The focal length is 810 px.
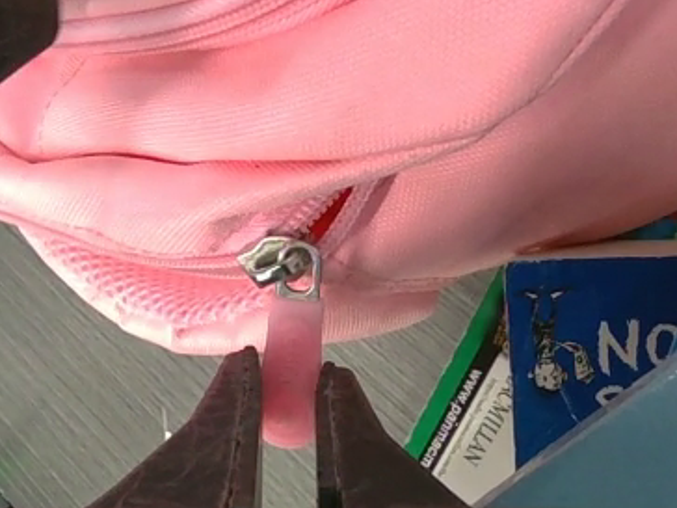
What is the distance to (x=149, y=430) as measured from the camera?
31.2cm

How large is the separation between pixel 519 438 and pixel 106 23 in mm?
115

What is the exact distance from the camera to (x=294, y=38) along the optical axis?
0.138m

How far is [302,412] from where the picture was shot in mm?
113

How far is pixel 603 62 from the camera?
135 mm

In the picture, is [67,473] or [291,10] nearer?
[291,10]

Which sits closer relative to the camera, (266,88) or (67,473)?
(266,88)

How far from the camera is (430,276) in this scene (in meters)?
0.160

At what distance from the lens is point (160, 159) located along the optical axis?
0.153 metres

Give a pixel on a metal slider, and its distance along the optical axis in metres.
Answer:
(283, 265), 0.145 metres

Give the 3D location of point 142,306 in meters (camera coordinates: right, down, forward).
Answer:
(-0.041, 0.011, 0.166)

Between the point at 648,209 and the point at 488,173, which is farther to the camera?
the point at 648,209

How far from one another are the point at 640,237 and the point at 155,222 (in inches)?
3.82

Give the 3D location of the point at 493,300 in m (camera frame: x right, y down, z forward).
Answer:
(0.038, 0.012, 0.200)

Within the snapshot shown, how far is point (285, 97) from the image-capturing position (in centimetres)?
13.6

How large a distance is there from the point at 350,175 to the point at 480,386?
0.089 meters

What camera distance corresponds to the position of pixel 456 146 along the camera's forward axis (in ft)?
0.426

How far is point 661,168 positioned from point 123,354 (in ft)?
0.727
